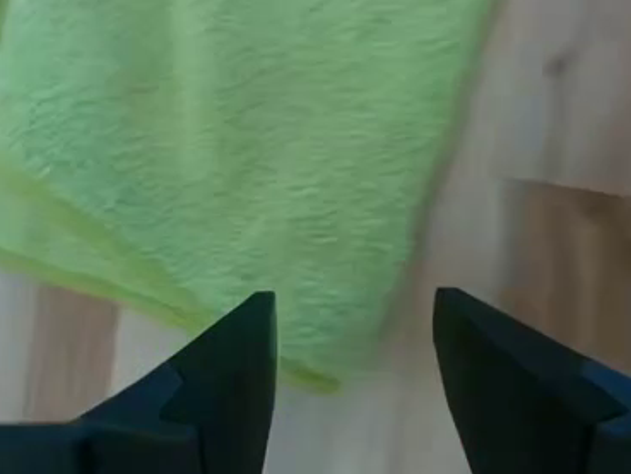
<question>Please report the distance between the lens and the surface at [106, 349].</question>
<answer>Maybe 15.4 cm.</answer>
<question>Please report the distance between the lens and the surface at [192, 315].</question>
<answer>Maybe 14.5 cm.</answer>
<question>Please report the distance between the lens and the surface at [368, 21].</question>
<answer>Maybe 12.5 cm.</answer>
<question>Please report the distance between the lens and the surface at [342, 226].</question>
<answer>Maybe 13.1 cm.</answer>
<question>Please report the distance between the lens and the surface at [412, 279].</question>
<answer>Maybe 12.7 cm.</answer>
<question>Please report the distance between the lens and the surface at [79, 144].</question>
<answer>Maybe 15.1 cm.</answer>
